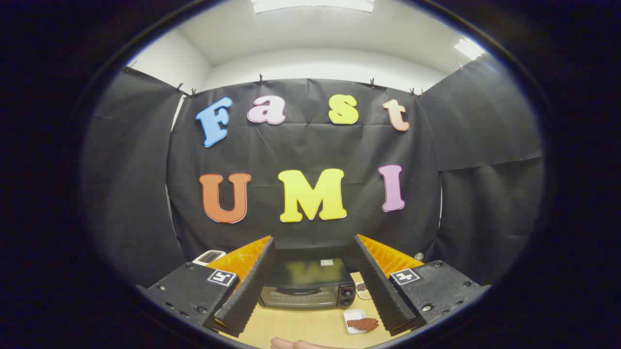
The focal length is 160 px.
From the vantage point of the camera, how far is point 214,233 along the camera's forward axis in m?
0.679

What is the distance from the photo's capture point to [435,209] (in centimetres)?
83.6

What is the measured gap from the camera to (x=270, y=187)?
2.528 ft

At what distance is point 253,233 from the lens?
71.7 centimetres

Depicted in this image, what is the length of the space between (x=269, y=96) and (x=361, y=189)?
0.847 metres

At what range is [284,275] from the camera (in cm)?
45.7

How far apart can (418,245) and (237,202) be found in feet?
3.909

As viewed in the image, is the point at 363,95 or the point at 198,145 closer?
the point at 198,145

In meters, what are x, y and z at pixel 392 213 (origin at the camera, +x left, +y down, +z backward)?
(-0.452, 0.239, -0.805)

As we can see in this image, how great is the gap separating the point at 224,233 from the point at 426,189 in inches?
50.11

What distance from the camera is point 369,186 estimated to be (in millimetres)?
825

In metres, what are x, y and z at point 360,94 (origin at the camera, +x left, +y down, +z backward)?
(-0.329, -0.678, -0.935)

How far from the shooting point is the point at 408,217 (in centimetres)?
81.4

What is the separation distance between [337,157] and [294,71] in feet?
2.744

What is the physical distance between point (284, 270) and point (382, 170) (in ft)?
2.502

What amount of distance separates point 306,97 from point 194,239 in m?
1.230

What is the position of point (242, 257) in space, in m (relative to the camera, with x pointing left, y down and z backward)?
(0.055, 0.070, -0.094)

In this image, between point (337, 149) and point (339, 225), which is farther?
point (337, 149)

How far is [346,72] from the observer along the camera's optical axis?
96.1cm

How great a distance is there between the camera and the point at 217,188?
72.3cm
